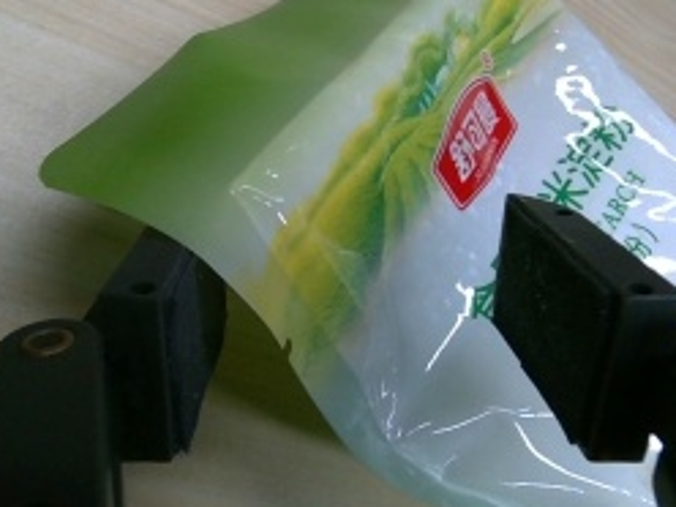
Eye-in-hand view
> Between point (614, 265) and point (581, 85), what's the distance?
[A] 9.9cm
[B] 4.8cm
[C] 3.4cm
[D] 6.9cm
A
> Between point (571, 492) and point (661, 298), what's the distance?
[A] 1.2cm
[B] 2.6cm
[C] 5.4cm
C
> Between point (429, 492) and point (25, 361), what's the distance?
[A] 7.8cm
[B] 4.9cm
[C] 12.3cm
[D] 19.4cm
A
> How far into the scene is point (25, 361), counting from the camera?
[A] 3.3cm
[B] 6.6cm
B
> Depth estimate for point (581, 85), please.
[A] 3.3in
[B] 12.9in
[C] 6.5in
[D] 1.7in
C
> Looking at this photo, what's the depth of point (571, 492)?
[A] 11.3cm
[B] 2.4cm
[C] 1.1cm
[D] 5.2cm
A
